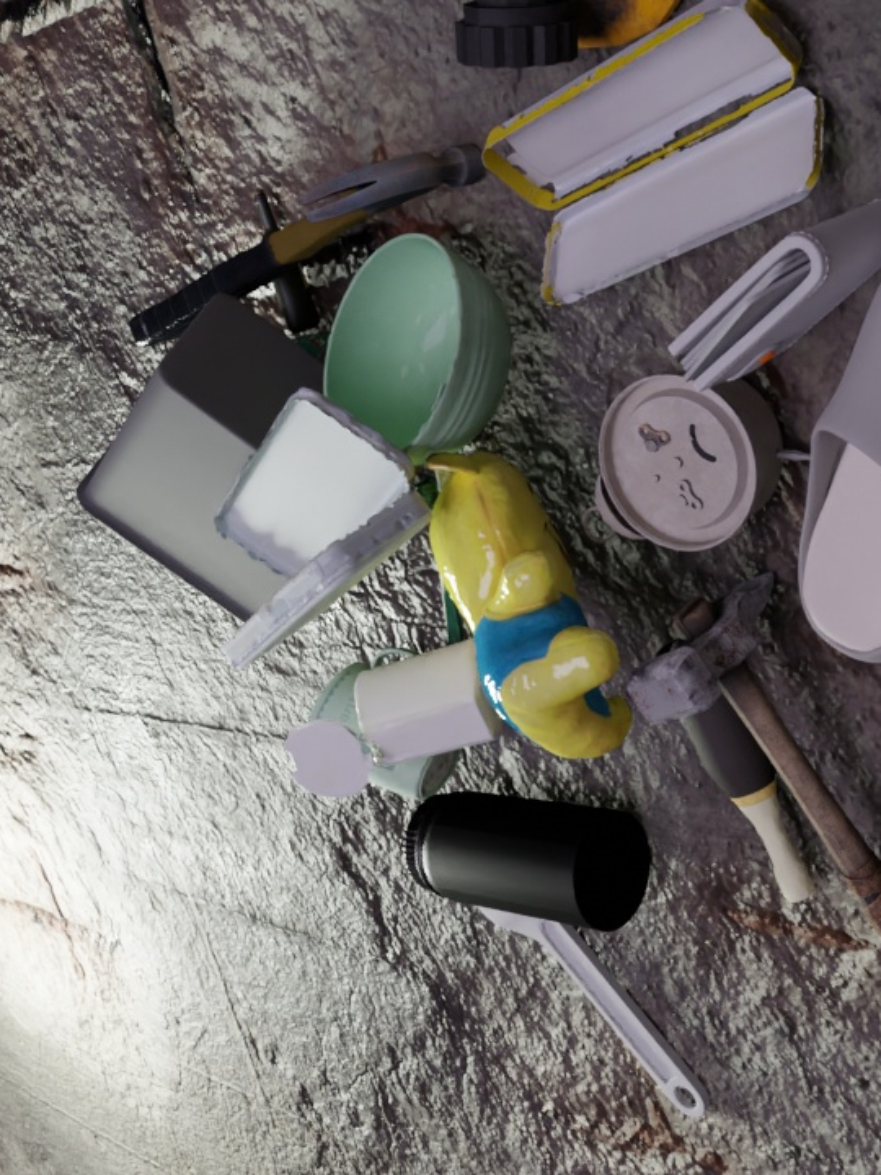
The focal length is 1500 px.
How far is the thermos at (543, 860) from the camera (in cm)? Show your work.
Edge pixels: (404, 837), (650, 874)
Real size across the line of sight ~ 18.7 cm
Size in pixels = sqrt((650 - 404)**2 + (874 - 837)**2) = 249 px
Depth = focal length * real size / size in pixels = 1500 * 18.7 / 249 = 112.7 cm
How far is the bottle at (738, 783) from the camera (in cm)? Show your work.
Edge pixels: (702, 708), (813, 890)
Real size across the line of sight ~ 13.6 cm
Size in pixels = sqrt((813 - 702)**2 + (890 - 708)**2) = 213 px
Depth = focal length * real size / size in pixels = 1500 * 13.6 / 213 = 95.8 cm
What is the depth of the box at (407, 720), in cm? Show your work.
Edge pixels: (288, 756), (488, 703)
Real size across the line of sight ~ 15.2 cm
Size in pixels = sqrt((488 - 288)**2 + (756 - 703)**2) = 207 px
Depth = focal length * real size / size in pixels = 1500 * 15.2 / 207 = 110.1 cm
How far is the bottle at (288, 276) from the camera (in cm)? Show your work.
Edge pixels: (256, 190), (314, 329)
Real size across the line of sight ~ 11.0 cm
Size in pixels = sqrt((314 - 256)**2 + (329 - 190)**2) = 151 px
Depth = focal length * real size / size in pixels = 1500 * 11.0 / 151 = 109.3 cm
